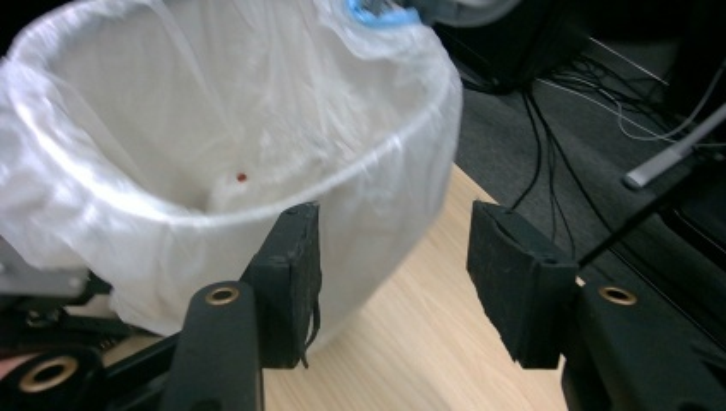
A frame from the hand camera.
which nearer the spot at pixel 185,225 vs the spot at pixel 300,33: spot at pixel 185,225
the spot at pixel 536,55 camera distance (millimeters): 1577
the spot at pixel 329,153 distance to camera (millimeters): 350
